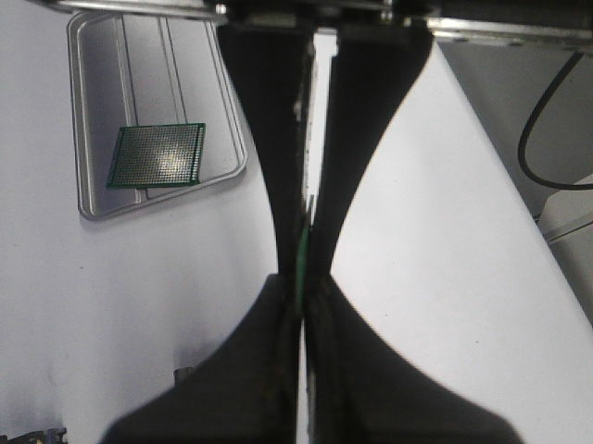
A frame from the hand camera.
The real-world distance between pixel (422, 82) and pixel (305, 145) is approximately 29 centimetres.
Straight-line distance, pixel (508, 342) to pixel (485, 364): 2 centimetres.
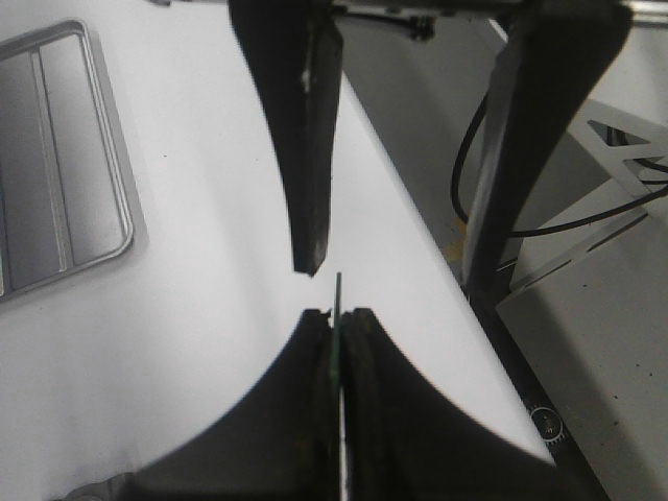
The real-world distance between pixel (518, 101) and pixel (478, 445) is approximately 8 centimetres.
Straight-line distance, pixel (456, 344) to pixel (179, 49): 32 centimetres.
